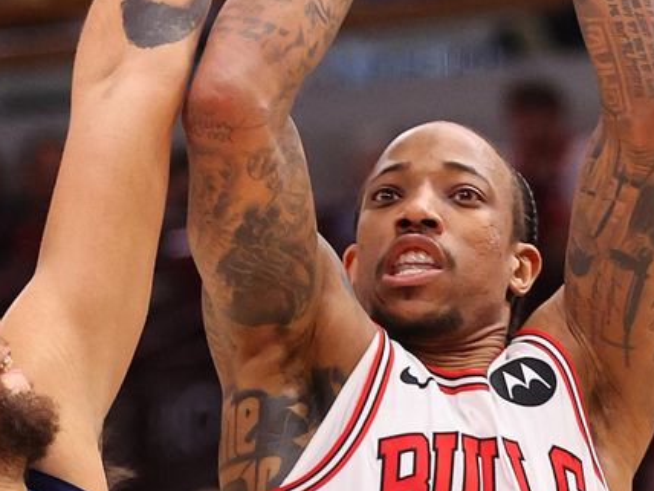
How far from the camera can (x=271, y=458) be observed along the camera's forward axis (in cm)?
624

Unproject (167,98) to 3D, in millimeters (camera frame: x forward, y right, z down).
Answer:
(6270, -253, -232)

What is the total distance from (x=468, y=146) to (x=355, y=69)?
40.3 feet

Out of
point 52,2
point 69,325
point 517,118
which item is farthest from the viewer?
point 52,2

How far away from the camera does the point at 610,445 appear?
6.70 m

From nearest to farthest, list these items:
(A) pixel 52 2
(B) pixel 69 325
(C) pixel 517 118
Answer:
1. (B) pixel 69 325
2. (C) pixel 517 118
3. (A) pixel 52 2

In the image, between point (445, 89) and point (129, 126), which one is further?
point (445, 89)

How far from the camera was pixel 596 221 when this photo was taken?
22.1ft

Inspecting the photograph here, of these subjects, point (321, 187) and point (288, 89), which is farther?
point (321, 187)

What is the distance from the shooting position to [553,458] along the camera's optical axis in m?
6.33

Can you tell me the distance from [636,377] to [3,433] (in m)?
1.60

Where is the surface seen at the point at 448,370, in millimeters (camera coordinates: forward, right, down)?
(6582, 202, 208)

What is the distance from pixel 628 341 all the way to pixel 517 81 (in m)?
10.9

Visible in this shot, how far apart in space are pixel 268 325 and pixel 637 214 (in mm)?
748

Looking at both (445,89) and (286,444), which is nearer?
(286,444)

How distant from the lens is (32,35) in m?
21.4

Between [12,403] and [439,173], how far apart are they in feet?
4.62

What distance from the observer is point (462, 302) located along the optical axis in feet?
21.7

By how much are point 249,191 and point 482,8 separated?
12.5 metres

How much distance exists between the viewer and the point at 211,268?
626 centimetres

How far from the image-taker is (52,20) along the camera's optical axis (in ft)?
70.3

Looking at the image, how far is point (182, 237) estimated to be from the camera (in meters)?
17.5

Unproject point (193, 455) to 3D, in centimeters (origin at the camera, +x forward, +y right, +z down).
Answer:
(1550, -52, 82)
